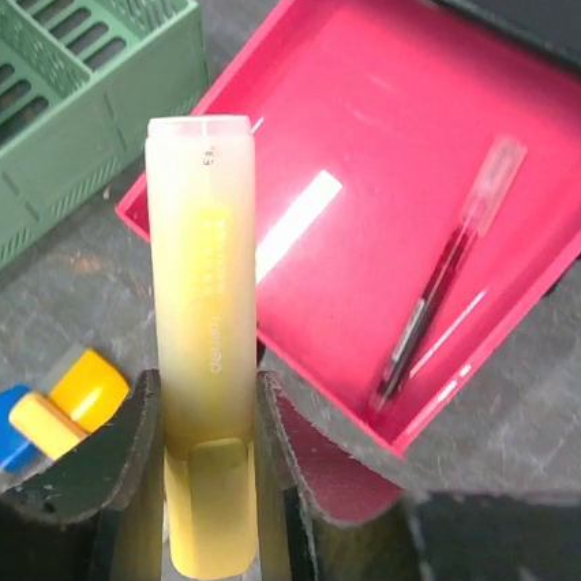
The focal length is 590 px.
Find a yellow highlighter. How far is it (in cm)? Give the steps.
Position in the image: (201, 259)
Edge pixels: (157, 349), (255, 347)
Apparent size = sqrt((255 - 157)**2 + (349 - 347)**2) = 98 px
Actual size ~ 2.2 cm
Depth = focal length * actual size / apparent size = 590 * 2.2 / 98 = 13.2 cm
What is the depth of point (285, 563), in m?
0.081
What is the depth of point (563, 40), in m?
0.225
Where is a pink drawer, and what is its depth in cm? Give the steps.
Position in the image: (408, 137)
Edge pixels: (257, 32), (542, 295)
Apparent size = sqrt((542 - 257)**2 + (295 - 32)**2) = 388 px
Actual size ~ 17.2 cm
Depth = focal length * actual size / apparent size = 590 * 17.2 / 388 = 26.2 cm
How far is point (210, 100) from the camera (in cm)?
27.9
